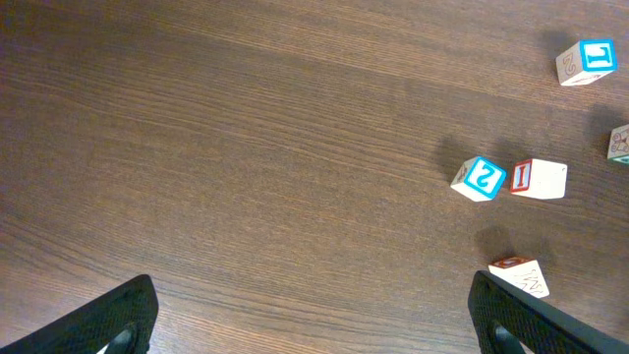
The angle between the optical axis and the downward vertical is 8°.
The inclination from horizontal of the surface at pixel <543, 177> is 2°.
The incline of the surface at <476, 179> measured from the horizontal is 3°.
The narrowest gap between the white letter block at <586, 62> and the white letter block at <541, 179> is 8.9 cm.
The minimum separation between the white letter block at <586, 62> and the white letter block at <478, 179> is 12.0 cm.
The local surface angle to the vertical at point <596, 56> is 87°.
